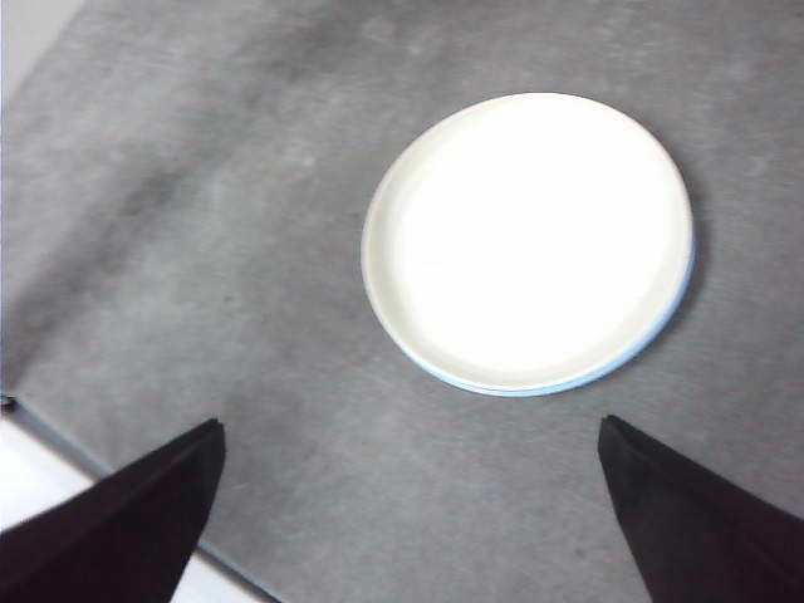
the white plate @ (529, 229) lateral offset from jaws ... 8.0 centimeters to the right
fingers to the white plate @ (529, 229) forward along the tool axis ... 27.6 centimeters
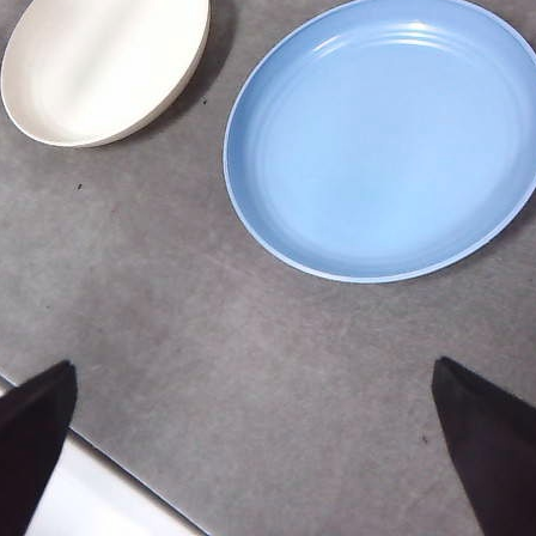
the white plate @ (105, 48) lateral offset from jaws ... 13.0 centimeters to the left
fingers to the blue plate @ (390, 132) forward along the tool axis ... 25.2 centimeters
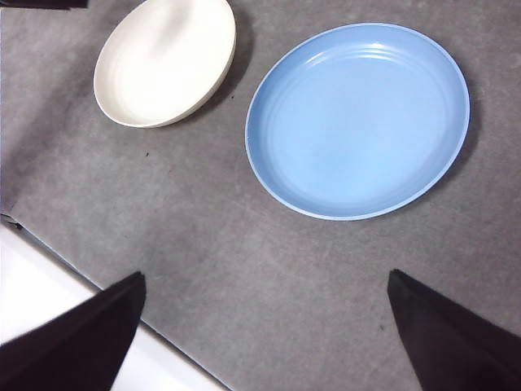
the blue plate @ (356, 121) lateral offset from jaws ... 8.6 centimeters to the right
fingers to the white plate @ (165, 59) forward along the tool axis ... 39.5 centimeters
